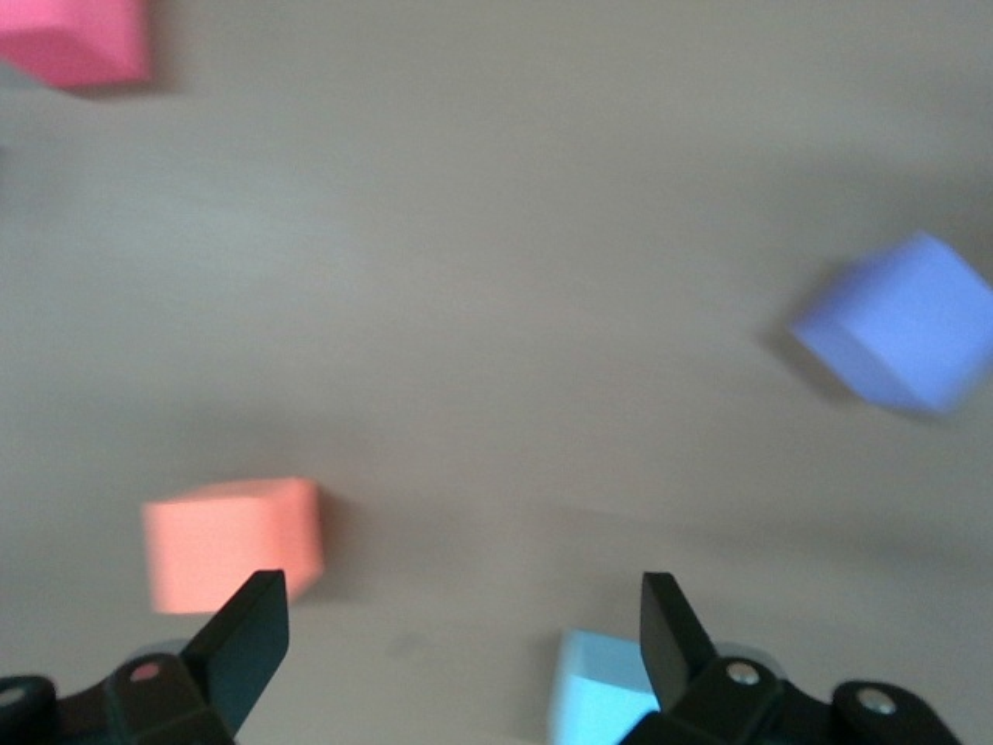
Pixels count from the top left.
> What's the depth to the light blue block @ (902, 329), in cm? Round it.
I'd say 29 centimeters.
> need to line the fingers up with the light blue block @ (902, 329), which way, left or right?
Right, that's it.
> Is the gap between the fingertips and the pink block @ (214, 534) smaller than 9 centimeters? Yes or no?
No.
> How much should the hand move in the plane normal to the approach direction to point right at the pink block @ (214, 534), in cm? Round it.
It's 14 centimeters left and 3 centimeters down.
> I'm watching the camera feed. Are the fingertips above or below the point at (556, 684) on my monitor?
The fingertips appear above the point at (556, 684) in the shot.
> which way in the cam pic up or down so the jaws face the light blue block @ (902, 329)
Up, as the camera sees it.
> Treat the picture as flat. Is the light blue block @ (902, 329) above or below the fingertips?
The light blue block @ (902, 329) appears above the fingertips in the picture.
